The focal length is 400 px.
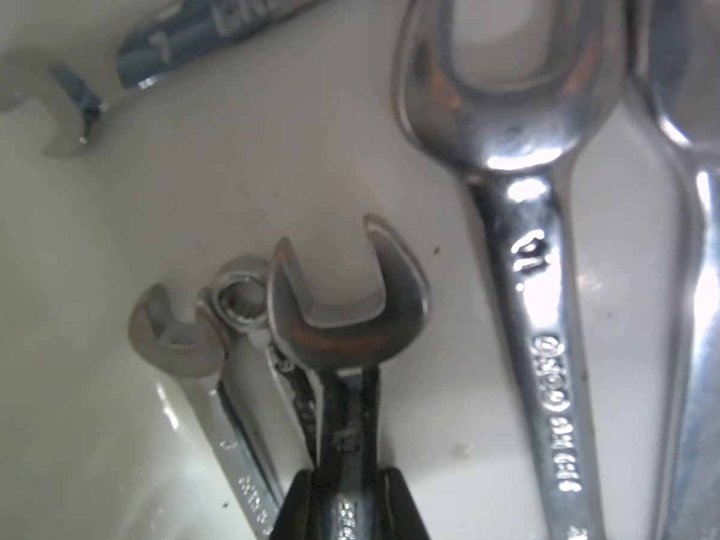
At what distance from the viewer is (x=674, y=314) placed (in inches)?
2.92

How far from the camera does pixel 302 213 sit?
0.070 meters

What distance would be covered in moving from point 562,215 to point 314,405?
59 millimetres

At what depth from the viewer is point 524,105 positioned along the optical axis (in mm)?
59

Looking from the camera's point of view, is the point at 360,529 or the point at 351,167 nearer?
the point at 351,167

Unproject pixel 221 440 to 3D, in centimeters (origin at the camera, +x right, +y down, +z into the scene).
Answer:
(-3.2, 3.7, 9.4)

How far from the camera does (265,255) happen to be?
0.243ft

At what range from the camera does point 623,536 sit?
10.4 centimetres

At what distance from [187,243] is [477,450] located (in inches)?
2.98

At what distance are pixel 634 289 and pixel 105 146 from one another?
9.4 cm

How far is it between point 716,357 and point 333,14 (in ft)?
0.284

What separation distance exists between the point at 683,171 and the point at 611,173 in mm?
10

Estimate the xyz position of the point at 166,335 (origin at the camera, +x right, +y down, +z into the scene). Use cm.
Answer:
(-3.9, 1.2, 8.2)

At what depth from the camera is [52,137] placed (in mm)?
65

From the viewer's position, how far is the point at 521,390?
0.273ft

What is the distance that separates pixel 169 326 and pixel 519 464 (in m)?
0.083

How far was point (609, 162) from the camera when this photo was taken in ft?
0.207

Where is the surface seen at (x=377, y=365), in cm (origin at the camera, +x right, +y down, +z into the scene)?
(0.3, 1.7, 7.9)

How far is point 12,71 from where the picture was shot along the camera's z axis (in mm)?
61

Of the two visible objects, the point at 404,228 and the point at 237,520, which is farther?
the point at 237,520

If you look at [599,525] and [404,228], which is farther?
[599,525]
